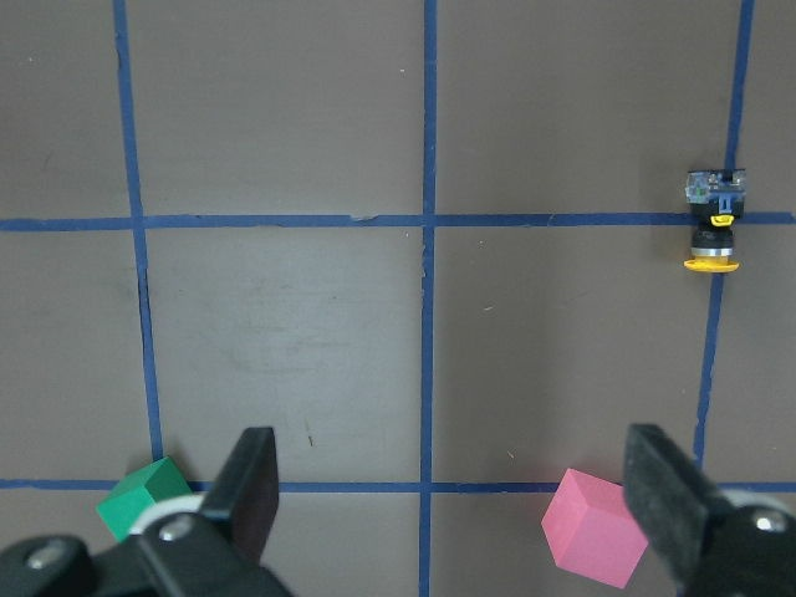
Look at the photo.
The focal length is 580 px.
> Compute the lateral displacement of the pink cube @ (595, 537) from the center of the fingertips.
5.1 in to the right.
> What is the forward (approach-axis) distance from the jaw tips to the green cube @ (158, 481)?
About 11.3 in.
> lateral/vertical alignment correction for the green cube @ (158, 481)
8.9 in to the left; 7.0 in down.
